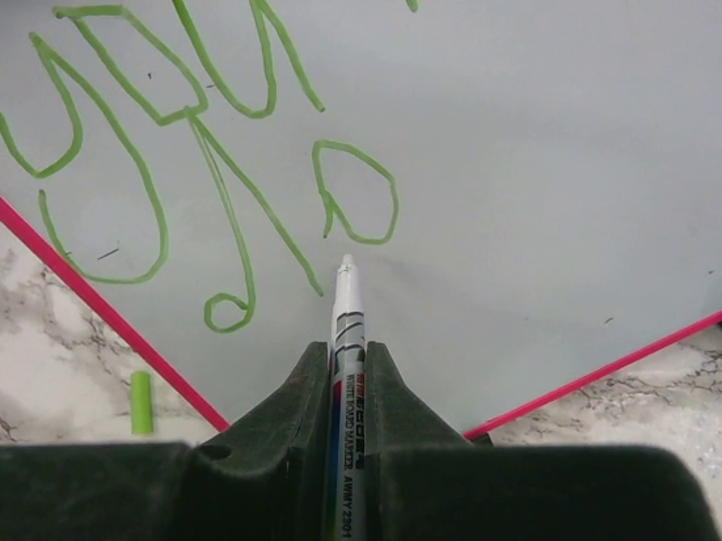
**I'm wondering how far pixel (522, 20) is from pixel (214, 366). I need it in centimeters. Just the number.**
17.9

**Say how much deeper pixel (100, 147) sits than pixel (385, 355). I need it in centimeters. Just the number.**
3.8

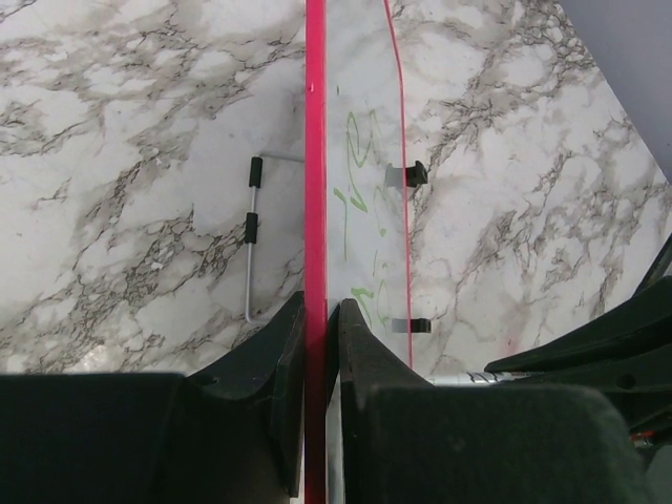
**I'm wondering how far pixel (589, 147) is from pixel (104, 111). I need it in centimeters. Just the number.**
58.4

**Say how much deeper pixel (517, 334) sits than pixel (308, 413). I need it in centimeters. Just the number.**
35.2

